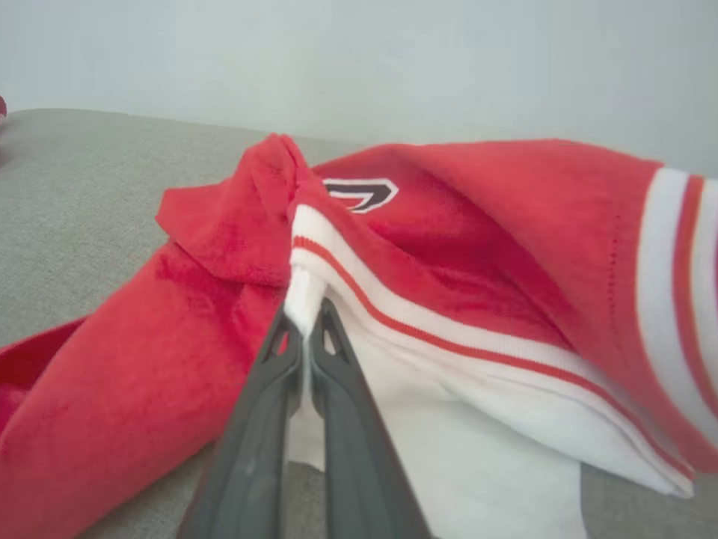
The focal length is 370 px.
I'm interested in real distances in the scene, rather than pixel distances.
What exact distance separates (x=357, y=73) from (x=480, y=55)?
0.442 feet

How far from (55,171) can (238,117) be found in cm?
29.4

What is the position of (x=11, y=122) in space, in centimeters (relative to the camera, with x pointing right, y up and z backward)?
(-38.9, 16.6, -35.8)

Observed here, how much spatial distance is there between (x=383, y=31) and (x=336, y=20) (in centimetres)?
5.3

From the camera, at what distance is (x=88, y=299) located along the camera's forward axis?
0.570 ft

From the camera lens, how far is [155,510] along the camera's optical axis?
116mm

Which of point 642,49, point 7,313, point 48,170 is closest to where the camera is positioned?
point 7,313

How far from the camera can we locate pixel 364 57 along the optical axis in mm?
416

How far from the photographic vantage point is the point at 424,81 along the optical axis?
417mm

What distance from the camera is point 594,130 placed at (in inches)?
15.88

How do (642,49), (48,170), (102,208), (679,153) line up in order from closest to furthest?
(102,208)
(48,170)
(642,49)
(679,153)

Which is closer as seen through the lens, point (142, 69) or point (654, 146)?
point (654, 146)

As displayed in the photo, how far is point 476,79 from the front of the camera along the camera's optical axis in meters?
0.402

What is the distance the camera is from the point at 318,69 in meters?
0.438

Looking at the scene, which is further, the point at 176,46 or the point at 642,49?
the point at 176,46

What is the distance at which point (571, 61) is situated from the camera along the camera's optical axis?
369 mm

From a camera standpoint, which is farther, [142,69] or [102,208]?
[142,69]

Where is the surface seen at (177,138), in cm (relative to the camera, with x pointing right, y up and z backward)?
(-16.2, 11.7, -31.1)

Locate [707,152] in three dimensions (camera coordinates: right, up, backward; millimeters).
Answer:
(348, 117, -386)

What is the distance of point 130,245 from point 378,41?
345mm

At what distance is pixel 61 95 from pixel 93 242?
1.937 ft

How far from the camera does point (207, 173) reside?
0.265m

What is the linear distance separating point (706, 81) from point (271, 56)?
0.444 m
